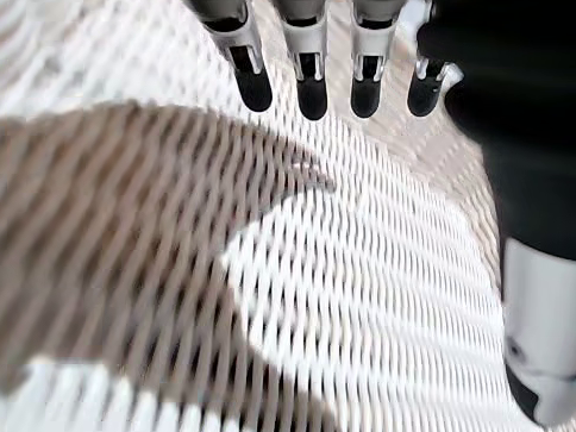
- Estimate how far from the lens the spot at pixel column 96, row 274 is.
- 93 mm
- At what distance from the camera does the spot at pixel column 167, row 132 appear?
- 127 mm
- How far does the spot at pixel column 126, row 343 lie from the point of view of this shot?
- 89 mm
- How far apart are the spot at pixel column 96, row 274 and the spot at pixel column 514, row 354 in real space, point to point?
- 95 mm
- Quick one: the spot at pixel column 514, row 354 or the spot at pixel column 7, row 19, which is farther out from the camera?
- the spot at pixel column 7, row 19
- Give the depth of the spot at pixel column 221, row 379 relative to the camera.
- 98 mm
